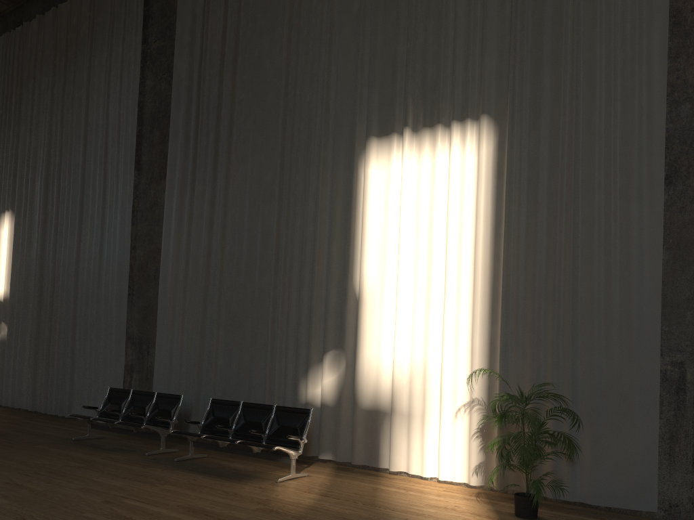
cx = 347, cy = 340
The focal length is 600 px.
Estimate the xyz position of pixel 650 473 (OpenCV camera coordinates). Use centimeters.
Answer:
(302, 133, 593)

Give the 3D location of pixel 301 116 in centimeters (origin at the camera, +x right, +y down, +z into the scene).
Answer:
(-66, -327, 866)

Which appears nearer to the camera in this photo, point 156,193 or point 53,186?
point 156,193

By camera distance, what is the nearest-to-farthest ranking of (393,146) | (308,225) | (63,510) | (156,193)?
(63,510) < (393,146) < (308,225) < (156,193)

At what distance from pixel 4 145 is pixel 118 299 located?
590 centimetres

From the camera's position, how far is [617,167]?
6.25 metres

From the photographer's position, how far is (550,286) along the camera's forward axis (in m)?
6.53

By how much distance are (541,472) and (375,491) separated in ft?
6.04

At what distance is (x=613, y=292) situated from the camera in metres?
6.18

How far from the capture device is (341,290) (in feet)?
26.7

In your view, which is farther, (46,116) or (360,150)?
(46,116)

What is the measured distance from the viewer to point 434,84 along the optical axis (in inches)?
295

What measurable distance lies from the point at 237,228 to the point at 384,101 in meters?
2.97

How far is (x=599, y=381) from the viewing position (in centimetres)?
623

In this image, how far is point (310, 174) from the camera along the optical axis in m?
8.51

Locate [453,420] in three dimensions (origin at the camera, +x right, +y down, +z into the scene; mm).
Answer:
(1267, 961, 7117)

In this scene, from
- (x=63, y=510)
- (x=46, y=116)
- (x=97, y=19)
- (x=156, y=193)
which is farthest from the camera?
(x=46, y=116)

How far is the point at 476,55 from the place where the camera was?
7.22m

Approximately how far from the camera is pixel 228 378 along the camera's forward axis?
9244 millimetres

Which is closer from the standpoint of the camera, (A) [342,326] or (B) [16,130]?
(A) [342,326]

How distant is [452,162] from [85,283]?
771cm

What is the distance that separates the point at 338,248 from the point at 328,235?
33 centimetres

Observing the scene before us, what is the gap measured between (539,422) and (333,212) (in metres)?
4.03
